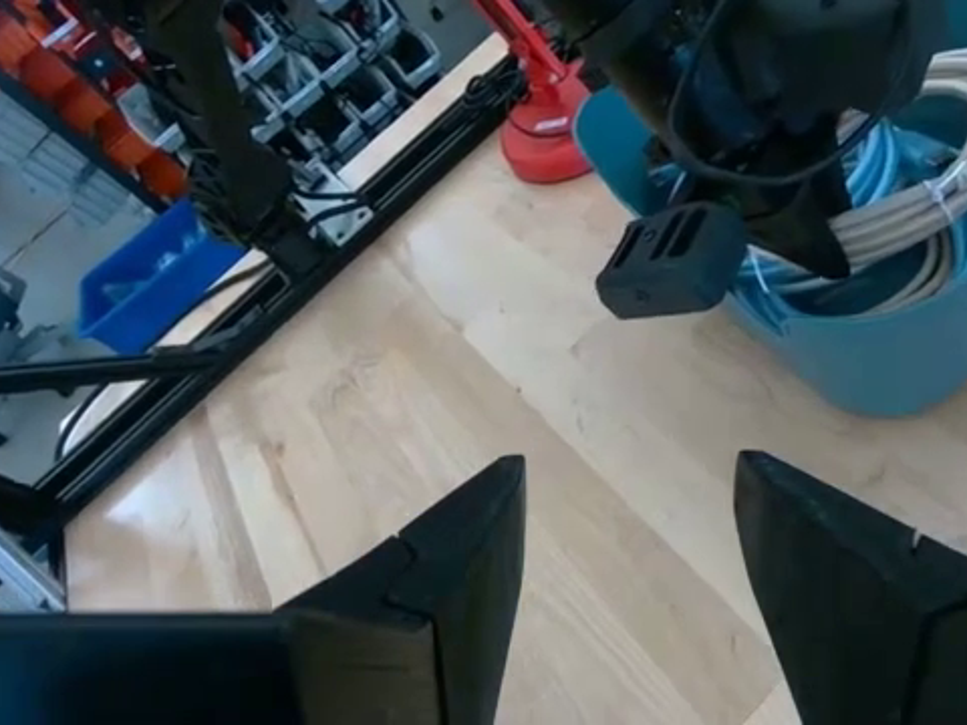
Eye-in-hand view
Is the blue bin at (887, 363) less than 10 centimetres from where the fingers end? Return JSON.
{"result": false}

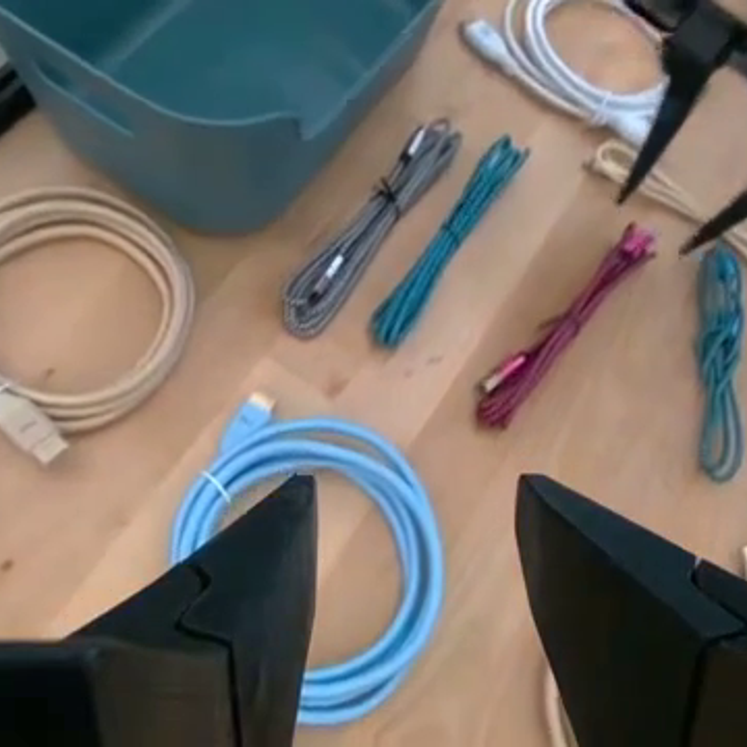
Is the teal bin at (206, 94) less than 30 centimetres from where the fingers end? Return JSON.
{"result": false}

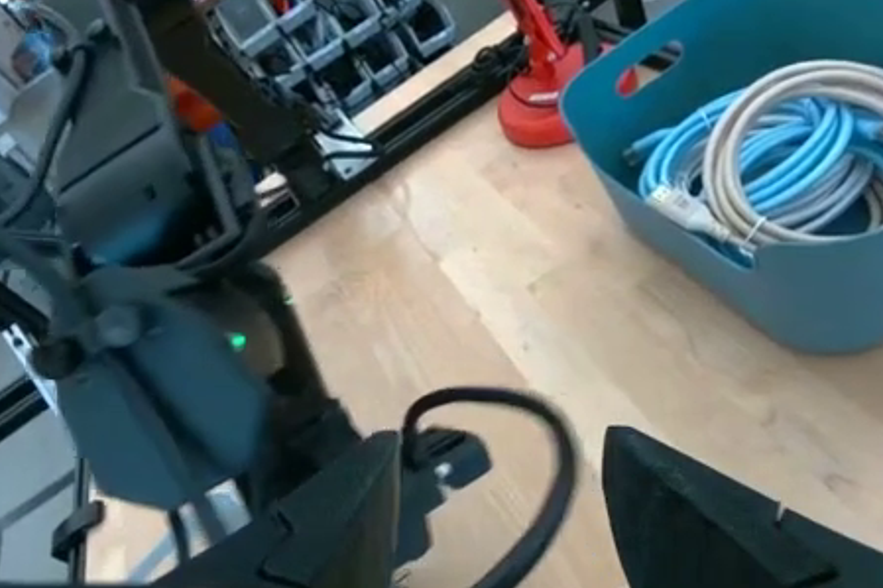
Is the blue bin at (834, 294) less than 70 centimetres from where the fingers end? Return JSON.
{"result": true}

